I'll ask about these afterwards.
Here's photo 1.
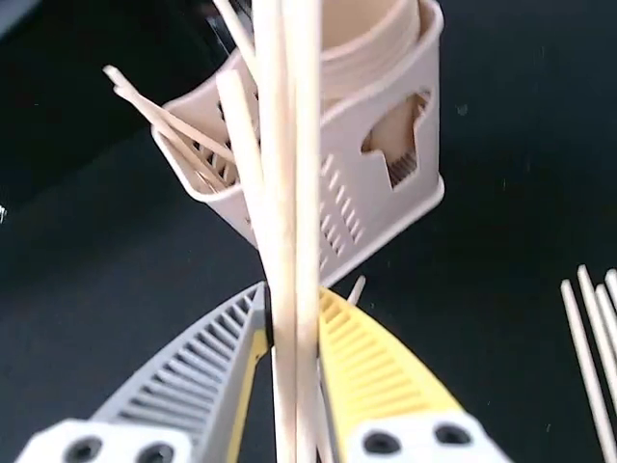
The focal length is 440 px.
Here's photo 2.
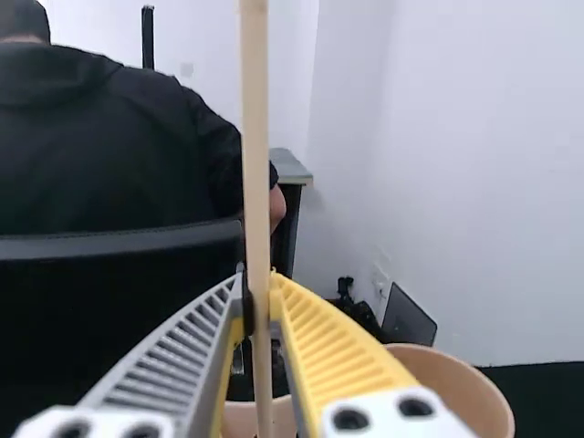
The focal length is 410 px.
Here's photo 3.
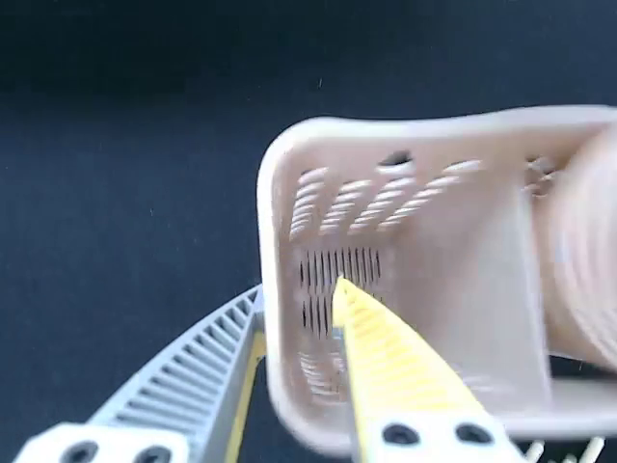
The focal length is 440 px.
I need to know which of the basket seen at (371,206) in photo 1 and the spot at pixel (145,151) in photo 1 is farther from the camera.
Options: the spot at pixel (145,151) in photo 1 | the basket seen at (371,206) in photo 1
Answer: the spot at pixel (145,151) in photo 1
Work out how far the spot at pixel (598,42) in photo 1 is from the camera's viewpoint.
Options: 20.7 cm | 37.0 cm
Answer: 37.0 cm
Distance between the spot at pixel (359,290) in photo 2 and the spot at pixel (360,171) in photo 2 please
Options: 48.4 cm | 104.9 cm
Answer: 48.4 cm
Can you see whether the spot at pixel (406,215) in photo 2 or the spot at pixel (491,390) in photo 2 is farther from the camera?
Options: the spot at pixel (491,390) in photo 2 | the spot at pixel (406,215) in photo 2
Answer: the spot at pixel (406,215) in photo 2
